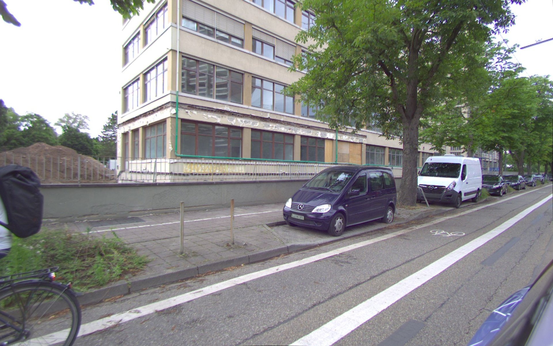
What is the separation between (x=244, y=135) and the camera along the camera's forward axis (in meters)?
22.3

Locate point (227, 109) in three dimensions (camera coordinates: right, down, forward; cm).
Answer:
(-337, -427, 2120)

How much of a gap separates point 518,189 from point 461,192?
16922 millimetres

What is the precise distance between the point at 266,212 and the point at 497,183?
1929cm

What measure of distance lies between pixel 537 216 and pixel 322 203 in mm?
8598

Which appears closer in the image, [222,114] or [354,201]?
[354,201]

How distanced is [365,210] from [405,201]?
16.1 feet

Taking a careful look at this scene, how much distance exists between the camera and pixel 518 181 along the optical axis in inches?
1054

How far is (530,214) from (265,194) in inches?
387

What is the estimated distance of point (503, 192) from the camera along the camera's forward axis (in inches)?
797

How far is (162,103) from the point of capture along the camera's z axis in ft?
63.2

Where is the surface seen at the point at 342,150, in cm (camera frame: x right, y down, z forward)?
(761, -202, 3135)

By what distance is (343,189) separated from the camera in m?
7.53

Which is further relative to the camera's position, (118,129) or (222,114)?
(118,129)

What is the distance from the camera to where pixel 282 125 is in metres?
25.1

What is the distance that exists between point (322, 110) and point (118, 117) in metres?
22.3

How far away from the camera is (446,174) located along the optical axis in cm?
1372

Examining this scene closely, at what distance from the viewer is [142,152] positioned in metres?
22.8

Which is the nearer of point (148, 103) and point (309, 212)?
point (309, 212)

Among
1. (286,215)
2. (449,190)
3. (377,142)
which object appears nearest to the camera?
(286,215)

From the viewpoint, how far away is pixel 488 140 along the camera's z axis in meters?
23.8

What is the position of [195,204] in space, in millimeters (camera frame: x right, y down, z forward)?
(-2629, 1137, 9741)

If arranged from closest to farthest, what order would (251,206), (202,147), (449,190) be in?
(251,206) < (449,190) < (202,147)
